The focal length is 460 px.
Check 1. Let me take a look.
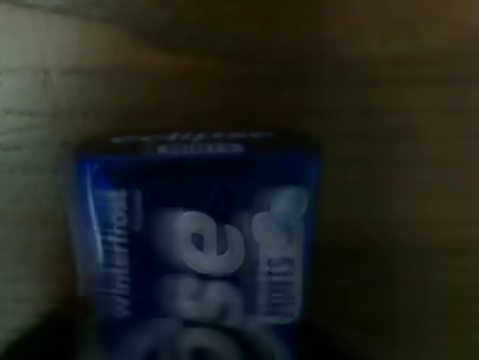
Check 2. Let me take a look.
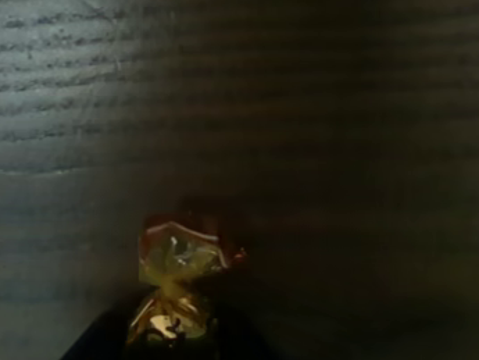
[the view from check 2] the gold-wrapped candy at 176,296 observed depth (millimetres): 82
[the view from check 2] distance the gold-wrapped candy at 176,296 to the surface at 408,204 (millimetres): 48
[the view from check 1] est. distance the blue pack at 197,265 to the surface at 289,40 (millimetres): 45
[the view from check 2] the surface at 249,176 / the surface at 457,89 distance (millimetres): 40
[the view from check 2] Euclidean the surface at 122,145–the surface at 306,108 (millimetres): 35
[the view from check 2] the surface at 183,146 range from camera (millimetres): 85
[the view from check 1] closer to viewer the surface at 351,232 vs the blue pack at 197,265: blue pack at 197,265
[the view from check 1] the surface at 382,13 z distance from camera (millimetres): 87
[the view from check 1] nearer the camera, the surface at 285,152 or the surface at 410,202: surface at 285,152
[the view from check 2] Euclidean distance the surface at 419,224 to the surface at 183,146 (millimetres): 48
